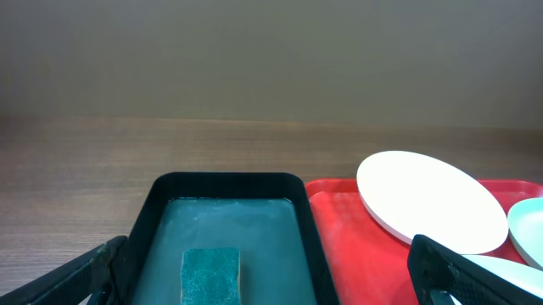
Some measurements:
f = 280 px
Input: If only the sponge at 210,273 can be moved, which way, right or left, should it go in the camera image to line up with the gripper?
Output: Right.
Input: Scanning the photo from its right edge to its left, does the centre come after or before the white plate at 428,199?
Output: After.
